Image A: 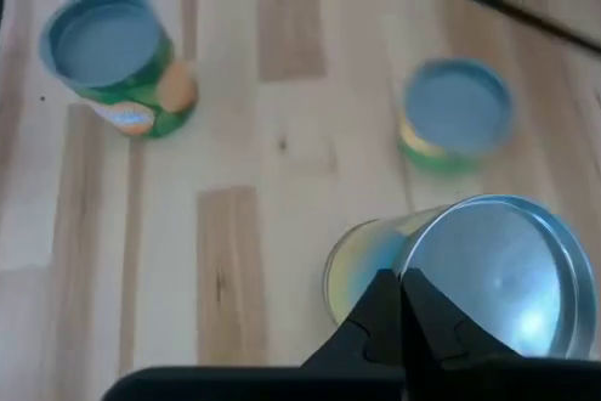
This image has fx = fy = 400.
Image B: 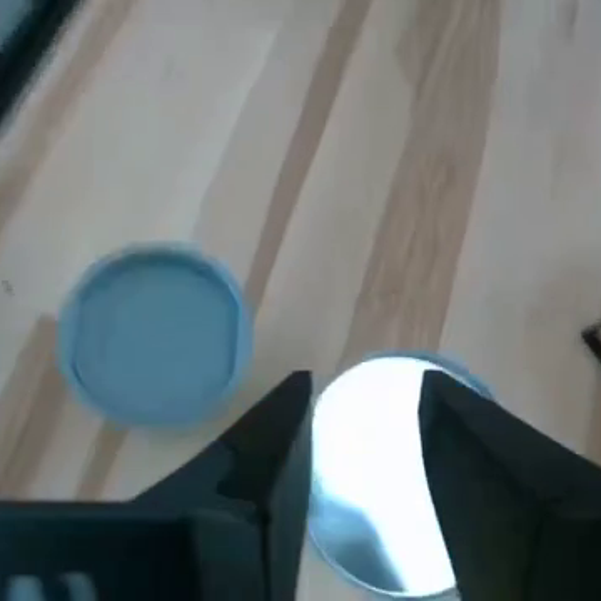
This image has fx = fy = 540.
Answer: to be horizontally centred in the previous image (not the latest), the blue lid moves left.
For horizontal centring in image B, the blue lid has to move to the right.
